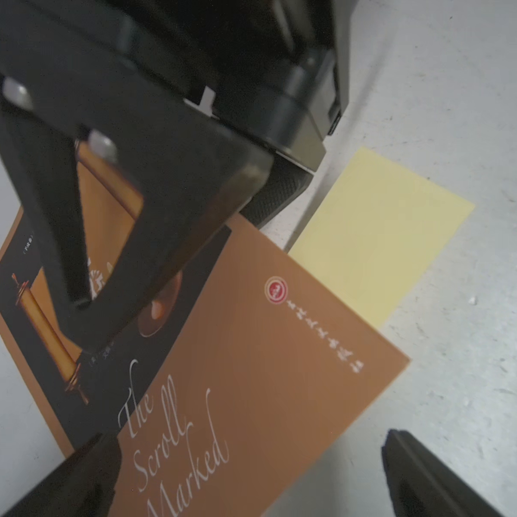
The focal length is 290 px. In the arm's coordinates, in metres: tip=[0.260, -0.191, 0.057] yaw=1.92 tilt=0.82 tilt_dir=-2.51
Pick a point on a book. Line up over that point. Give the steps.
Book: at (238, 358)
Going straight down, the gripper lands at: (247, 412)
Gap right in the image ≈ 0.005 m (measured in the arm's xy plane; from this camera angle, the point appears left of the landing spot)
Gap up in the image ≈ 0.022 m
Image right, in the arm's axes = (cos(yaw), sin(yaw)) = (cos(1.92), sin(1.92)) = (-0.342, 0.940)
Image up, in the arm's axes = (-sin(yaw), cos(yaw)) = (-0.940, -0.342)
Move = gap right · image right + gap up · image up = 0.005 · (-0.342, 0.940) + 0.022 · (-0.940, -0.342) = (-0.022, -0.003) m
New position = tip + move = (0.260, -0.191) + (-0.022, -0.003) = (0.238, -0.194) m
Length of the move = √((-0.022)² + (-0.003)²) = 0.022 m
Lined up to begin with (within 0.02 m)? 0.022 ≥ 0.02, so no
